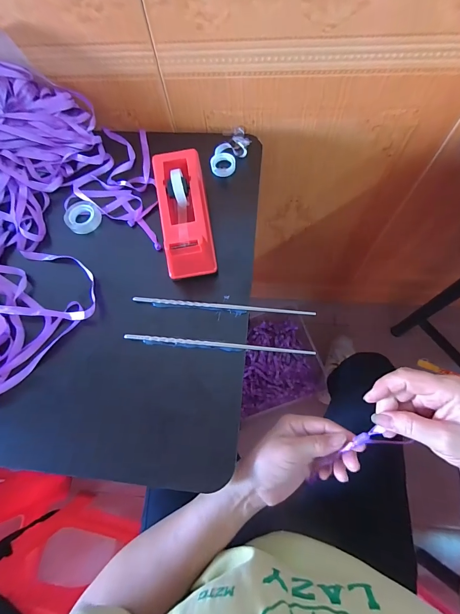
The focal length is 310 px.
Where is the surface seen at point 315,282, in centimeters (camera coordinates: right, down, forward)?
(28.8, -8.1, 103.4)

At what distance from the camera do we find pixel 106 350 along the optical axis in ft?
1.224

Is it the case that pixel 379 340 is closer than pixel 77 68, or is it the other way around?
pixel 77 68

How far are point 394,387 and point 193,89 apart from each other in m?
0.491

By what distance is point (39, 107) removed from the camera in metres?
0.461

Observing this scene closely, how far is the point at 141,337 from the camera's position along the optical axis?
1.206 ft

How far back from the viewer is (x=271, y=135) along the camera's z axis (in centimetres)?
53.1

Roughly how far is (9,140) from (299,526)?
0.775m

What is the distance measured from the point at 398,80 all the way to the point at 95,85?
44.5 cm

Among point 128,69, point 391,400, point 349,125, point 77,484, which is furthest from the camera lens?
point 77,484

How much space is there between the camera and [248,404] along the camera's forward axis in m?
0.991

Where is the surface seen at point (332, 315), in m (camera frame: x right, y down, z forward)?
(0.387, 0.032, 1.162)

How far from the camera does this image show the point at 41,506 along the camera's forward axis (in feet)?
3.055

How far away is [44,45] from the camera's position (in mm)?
430

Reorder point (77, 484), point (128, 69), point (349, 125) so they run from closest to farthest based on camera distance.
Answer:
point (128, 69) < point (349, 125) < point (77, 484)

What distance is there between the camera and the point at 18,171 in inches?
17.94

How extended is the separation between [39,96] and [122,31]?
6.58 inches

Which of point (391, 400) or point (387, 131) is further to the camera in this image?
point (387, 131)

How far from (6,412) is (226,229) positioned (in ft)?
1.173

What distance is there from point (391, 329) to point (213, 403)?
96.5cm

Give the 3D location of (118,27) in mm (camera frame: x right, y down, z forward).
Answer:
(-144, -362, 399)

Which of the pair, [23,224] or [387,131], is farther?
[387,131]

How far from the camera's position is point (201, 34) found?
40.0 cm
